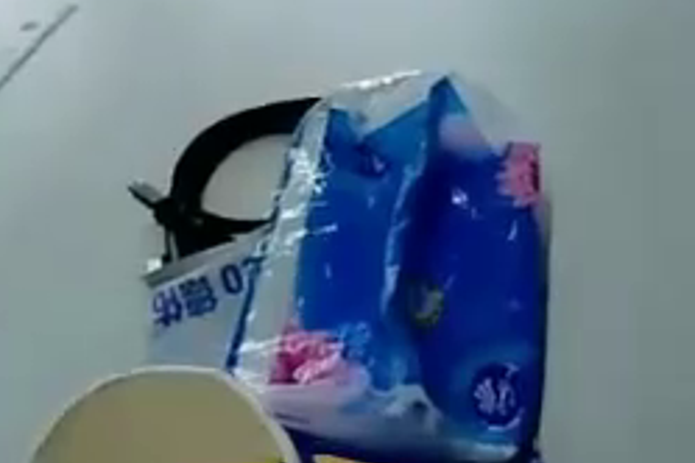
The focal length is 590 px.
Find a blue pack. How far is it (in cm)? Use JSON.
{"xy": [392, 327], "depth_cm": 17.7}
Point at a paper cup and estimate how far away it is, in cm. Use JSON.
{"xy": [149, 430], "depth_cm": 12.1}
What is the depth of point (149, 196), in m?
0.28
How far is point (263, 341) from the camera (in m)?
0.21
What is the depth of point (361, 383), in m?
0.17
